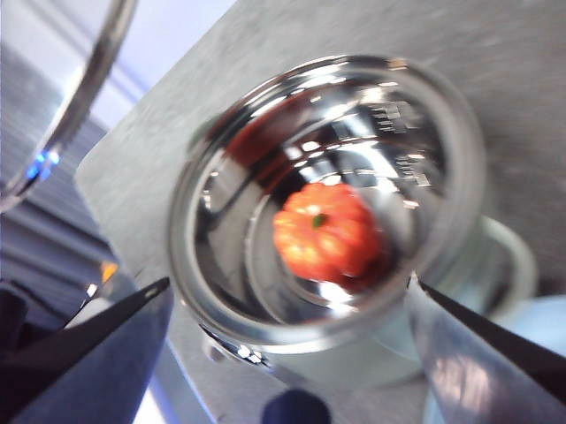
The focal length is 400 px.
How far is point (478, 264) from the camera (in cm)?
23.2
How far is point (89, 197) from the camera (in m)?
0.667
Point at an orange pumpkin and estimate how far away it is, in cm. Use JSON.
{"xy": [327, 238], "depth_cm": 28.7}
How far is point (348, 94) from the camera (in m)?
0.324
